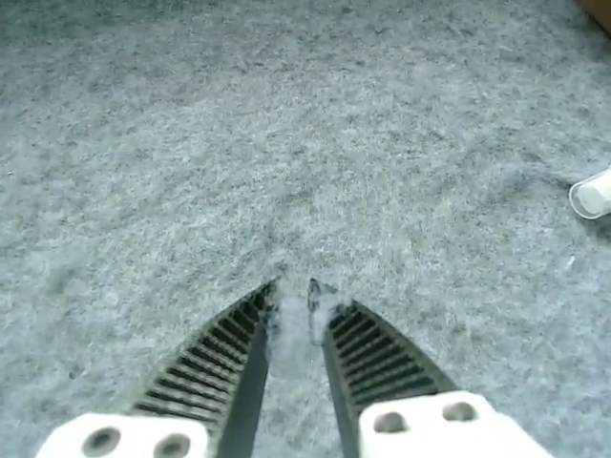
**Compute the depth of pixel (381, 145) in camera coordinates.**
21.8 centimeters

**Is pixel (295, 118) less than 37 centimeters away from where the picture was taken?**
yes

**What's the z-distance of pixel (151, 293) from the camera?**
18.1 centimeters

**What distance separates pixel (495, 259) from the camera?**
18.9 centimeters

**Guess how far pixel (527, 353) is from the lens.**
17.0 centimeters

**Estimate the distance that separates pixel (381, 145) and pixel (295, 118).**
4.7 centimeters

